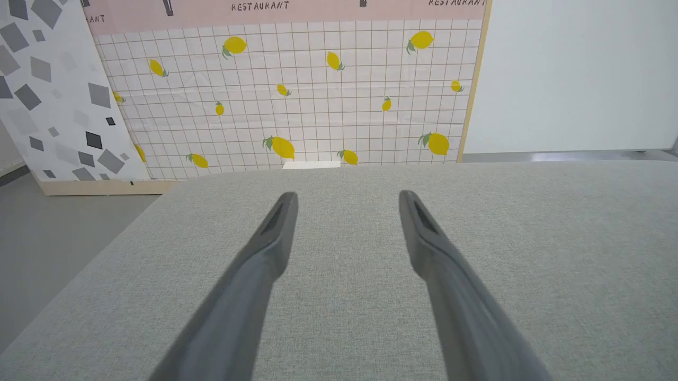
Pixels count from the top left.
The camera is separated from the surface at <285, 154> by 1003 millimetres.
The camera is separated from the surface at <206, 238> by 321 millimetres.
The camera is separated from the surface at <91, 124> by 941 millimetres.
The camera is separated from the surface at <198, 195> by 422 millimetres.
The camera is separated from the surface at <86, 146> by 994 millimetres.
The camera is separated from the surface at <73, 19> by 757 millimetres.
